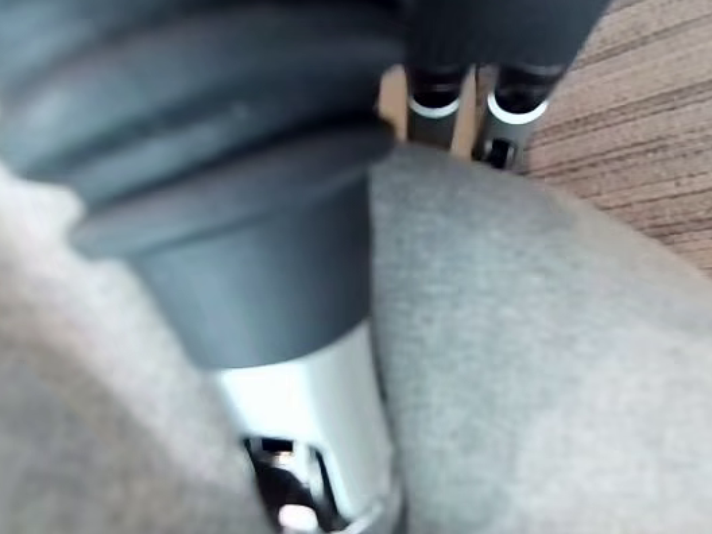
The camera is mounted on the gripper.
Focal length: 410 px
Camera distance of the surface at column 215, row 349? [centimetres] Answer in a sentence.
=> The distance from the camera to the surface at column 215, row 349 is 6.8 cm.
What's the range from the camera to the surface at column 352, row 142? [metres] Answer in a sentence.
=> In camera coordinates, the surface at column 352, row 142 has a depth of 0.062 m.
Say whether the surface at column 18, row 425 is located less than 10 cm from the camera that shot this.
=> yes
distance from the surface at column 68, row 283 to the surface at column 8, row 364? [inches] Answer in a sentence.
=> The distance of the surface at column 68, row 283 from the surface at column 8, row 364 is about 0.6 in.
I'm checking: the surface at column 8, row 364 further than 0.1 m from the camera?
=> no
